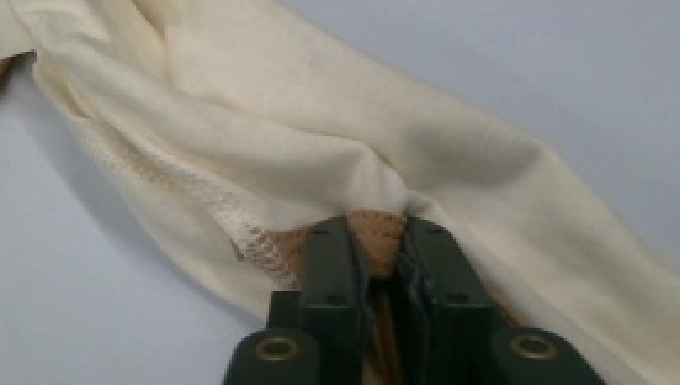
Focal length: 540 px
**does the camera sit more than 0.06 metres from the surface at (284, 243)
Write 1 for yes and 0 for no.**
1

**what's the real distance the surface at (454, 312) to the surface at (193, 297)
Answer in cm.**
6.2 centimetres

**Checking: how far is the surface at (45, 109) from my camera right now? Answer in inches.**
5.9 inches

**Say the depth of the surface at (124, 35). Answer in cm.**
12.8 centimetres

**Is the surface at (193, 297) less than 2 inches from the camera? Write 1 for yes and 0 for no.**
0

